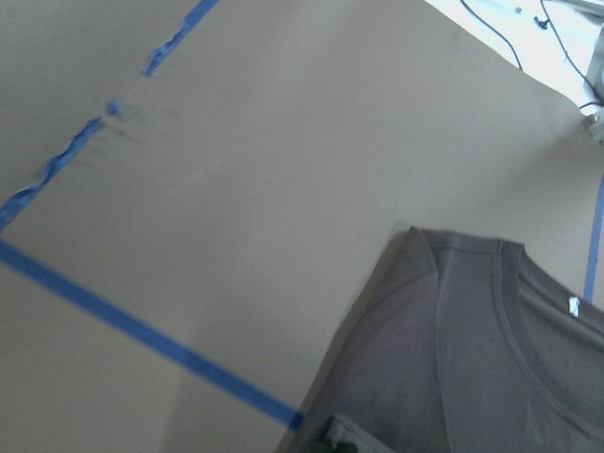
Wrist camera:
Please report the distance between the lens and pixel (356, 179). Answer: 34.6 cm
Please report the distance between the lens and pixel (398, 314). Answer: 31.7 cm
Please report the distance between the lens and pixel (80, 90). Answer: 30.0 cm
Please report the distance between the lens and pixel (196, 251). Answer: 28.9 cm
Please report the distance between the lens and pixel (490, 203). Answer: 38.0 cm
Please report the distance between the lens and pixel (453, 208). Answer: 36.6 cm
